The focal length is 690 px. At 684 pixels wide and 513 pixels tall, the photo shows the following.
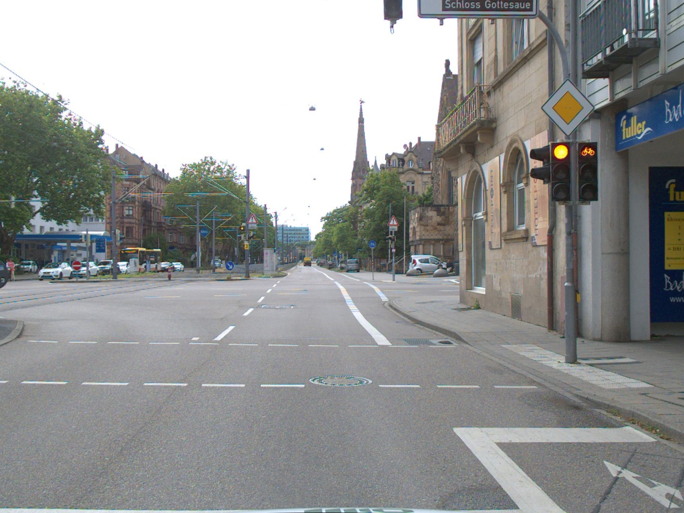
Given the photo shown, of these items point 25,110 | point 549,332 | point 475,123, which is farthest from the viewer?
point 25,110

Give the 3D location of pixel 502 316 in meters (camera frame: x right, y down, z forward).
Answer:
(3.83, 1.38, 16.61)

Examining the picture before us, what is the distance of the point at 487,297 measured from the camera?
61.7 feet

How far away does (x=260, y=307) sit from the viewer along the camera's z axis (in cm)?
2222

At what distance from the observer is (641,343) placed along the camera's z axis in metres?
11.9

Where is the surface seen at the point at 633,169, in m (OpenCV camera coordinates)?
(5.20, -1.48, 12.46)

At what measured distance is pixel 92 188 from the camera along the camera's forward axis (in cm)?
7280

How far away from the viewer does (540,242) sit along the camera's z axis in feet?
47.7

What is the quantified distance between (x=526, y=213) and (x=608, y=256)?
3.20 meters

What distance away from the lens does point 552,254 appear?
13.7 metres

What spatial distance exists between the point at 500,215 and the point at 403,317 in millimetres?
3989

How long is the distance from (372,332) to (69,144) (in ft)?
205

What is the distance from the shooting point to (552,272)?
44.9 feet

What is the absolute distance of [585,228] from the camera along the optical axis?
12.8 meters

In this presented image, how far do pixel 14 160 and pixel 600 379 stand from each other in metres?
67.2

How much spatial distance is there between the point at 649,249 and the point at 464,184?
29.8 ft

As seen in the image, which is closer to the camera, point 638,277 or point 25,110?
point 638,277

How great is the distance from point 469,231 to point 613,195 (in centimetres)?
894

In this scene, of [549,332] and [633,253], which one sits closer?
[633,253]

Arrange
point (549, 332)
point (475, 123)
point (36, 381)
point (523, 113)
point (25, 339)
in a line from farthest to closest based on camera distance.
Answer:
point (475, 123)
point (523, 113)
point (549, 332)
point (25, 339)
point (36, 381)

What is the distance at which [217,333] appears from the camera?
14.0 metres

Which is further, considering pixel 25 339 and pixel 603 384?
pixel 25 339

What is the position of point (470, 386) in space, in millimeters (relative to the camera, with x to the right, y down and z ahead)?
(1518, 1463, 8203)
